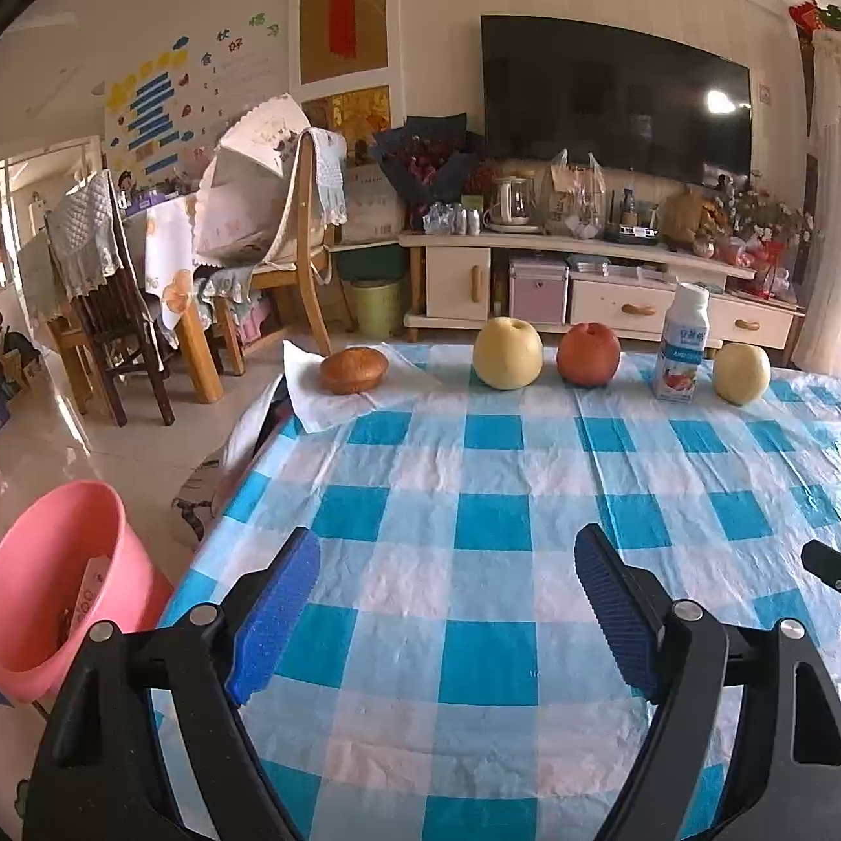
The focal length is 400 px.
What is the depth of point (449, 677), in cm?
19.4
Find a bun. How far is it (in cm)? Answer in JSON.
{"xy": [356, 369], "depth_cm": 42.4}
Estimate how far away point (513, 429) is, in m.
0.382
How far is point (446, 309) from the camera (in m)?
1.481
